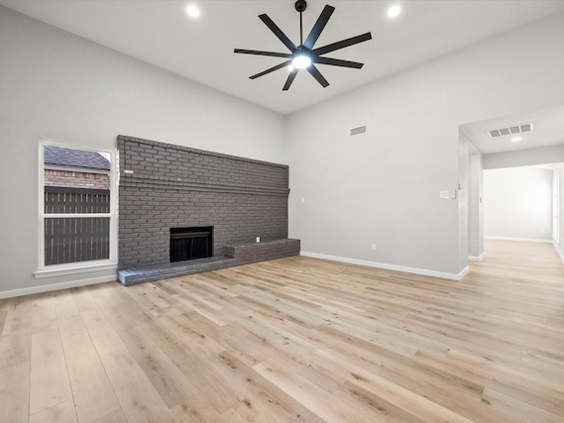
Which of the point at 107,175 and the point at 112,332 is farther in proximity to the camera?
the point at 107,175

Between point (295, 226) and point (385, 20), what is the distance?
4.47 metres

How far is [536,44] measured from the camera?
344 centimetres

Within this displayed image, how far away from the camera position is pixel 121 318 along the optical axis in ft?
8.58

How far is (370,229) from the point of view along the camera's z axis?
17.0ft

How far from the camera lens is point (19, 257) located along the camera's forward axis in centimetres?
331

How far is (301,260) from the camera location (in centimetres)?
582

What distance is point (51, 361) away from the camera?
1.85m

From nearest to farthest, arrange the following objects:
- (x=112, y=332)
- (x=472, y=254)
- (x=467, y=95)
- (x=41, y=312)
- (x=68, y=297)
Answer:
(x=112, y=332), (x=41, y=312), (x=68, y=297), (x=467, y=95), (x=472, y=254)

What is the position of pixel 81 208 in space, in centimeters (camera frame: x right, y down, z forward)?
(-385, -6, 492)

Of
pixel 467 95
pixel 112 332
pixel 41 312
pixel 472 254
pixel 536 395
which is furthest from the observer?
pixel 472 254

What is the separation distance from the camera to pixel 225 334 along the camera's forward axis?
2.25 metres

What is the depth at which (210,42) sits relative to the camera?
12.8 feet

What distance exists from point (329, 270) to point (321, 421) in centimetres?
347

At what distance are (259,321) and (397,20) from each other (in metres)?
4.13

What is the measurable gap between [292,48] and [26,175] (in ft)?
12.4

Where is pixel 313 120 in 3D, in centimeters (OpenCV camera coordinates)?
(76, -220, 621)

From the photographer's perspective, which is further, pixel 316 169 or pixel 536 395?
pixel 316 169

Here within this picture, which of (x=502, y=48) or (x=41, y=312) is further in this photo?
(x=502, y=48)

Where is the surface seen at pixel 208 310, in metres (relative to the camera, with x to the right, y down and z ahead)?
(-0.80, 1.08, 2.80)

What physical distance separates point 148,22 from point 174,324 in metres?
3.90

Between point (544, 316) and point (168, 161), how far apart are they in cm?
557

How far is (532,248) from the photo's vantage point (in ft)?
24.8
